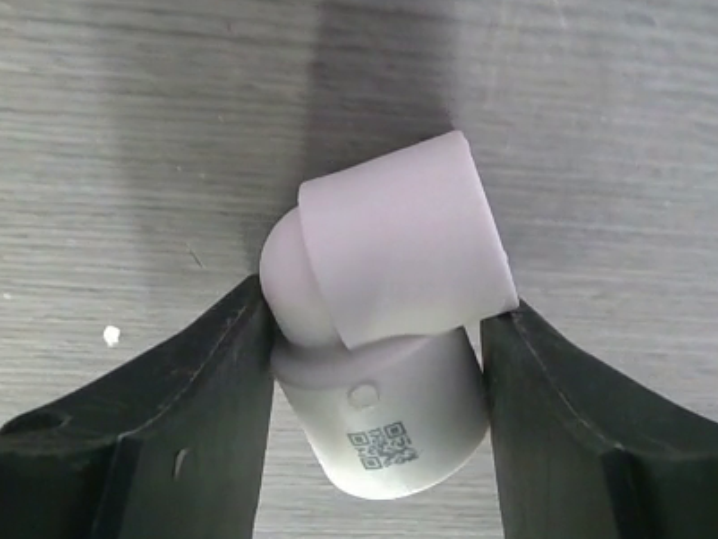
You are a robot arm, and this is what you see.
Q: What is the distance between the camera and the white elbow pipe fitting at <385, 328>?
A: 0.128 m
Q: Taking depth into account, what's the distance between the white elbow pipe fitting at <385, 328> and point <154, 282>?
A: 0.053 m
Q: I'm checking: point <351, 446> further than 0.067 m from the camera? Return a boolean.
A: true
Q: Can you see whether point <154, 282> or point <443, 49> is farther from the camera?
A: point <154, 282>
